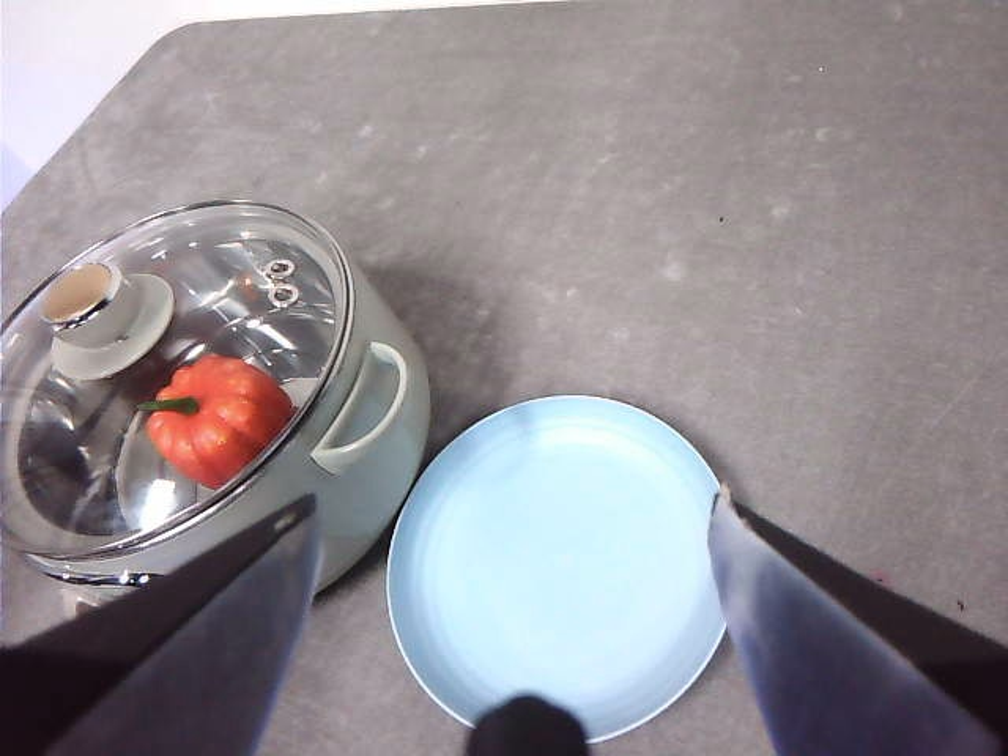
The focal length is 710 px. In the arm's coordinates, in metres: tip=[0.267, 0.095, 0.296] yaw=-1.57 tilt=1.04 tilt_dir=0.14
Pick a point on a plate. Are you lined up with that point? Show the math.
Plate: at (561, 558)
Spot straight below the gripper: below the image
Error right in the image ≈ -0.034 m
Error up in the image ≈ 0.108 m
Image right, in the arm's axes = (cos(yaw), sin(yaw)) = (cos(-1.57), sin(-1.57)) = (0.001, -1.000)
Image up, in the arm's axes = (-sin(yaw), cos(yaw)) = (1.000, 0.001)
Move = error right × image right + error up × image up = -0.034 × (0.001, -1.000) + 0.108 × (1.000, 0.001) = (0.108, 0.034) m
Goal = tip + move = (0.267, 0.095) + (0.108, 0.034) = (0.375, 0.129) m
Length of the move = √(0.108² + 0.034²) = 0.113 m
Lined up (within 0.02 m)? 0.113 ≥ 0.02, so no
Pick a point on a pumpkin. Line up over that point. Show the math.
Pumpkin: at (222, 418)
Spot straight below the gripper: below the image
Error right in the image ≈ -0.213 m
Error up in the image ≈ 0.168 m
Image right, in the arm's axes = (cos(yaw), sin(yaw)) = (cos(-1.57), sin(-1.57)) = (0.001, -1.000)
Image up, in the arm's axes = (-sin(yaw), cos(yaw)) = (1.000, 0.001)
Move = error right × image right + error up × image up = -0.213 × (0.001, -1.000) + 0.168 × (1.000, 0.001) = (0.168, 0.213) m
Goal = tip + move = (0.267, 0.095) + (0.168, 0.213) = (0.435, 0.308) m
Length of the move = √(0.168² + 0.213²) = 0.271 m
Lined up before the move (within 0.02 m)? 0.271 ≥ 0.02, so no
